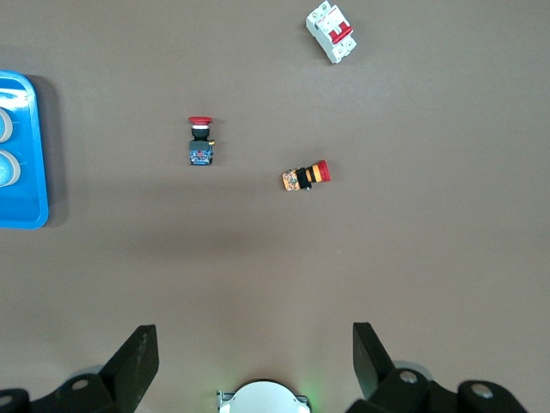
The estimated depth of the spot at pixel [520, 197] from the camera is 0.584 m.
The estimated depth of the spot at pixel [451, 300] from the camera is 0.635 m.
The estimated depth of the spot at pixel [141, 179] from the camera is 0.589 m.
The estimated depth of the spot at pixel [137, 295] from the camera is 0.645 m.
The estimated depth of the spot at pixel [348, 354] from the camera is 0.668 m.
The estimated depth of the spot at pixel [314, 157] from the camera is 0.575 m.
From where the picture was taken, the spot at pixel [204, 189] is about 0.592 m away.
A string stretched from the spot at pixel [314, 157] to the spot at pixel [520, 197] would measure 0.373 m.
